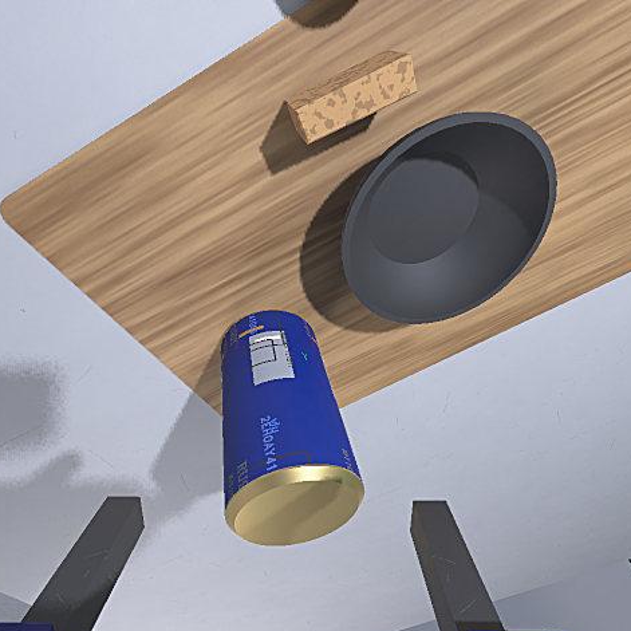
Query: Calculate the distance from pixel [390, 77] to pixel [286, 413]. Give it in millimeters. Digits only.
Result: 153
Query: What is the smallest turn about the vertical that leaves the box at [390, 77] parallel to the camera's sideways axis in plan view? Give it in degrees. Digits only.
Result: 21
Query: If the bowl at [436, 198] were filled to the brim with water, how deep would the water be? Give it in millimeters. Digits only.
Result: 32
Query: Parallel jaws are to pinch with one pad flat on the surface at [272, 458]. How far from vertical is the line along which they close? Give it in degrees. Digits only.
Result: 90
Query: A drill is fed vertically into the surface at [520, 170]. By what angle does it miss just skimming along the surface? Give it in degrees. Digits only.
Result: 30
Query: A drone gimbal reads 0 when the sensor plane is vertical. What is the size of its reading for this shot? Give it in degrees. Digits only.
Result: 51
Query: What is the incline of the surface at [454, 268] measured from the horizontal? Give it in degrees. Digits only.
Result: 49
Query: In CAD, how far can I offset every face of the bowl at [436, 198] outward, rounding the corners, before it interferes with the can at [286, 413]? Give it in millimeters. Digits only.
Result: 42
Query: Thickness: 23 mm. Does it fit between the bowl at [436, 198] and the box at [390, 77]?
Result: no
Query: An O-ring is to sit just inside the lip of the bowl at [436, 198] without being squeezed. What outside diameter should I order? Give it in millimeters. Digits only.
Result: 108
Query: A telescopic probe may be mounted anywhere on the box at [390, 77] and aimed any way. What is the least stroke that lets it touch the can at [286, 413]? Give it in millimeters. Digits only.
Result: 106
